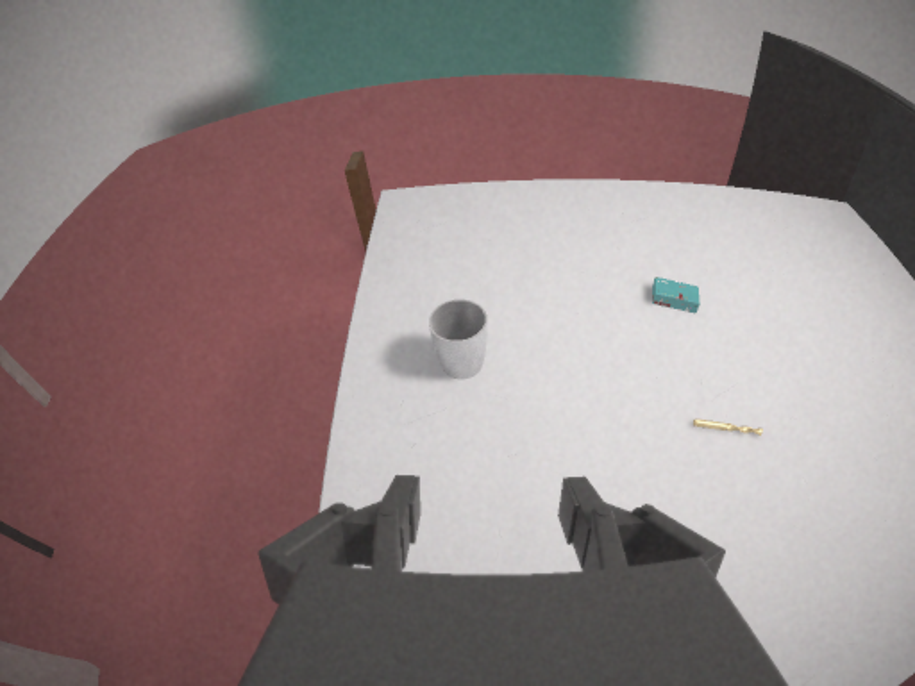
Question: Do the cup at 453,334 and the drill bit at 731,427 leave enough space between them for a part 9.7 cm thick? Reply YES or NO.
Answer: YES

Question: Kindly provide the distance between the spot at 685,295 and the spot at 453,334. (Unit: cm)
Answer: 24.4

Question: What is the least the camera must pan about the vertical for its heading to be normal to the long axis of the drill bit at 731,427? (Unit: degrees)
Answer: 16

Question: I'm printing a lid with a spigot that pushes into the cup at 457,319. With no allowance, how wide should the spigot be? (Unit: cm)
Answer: 4.3

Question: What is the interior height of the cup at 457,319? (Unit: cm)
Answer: 5.4

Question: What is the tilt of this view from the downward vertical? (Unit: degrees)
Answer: 40

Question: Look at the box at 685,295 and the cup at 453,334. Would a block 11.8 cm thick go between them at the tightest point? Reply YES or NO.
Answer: YES

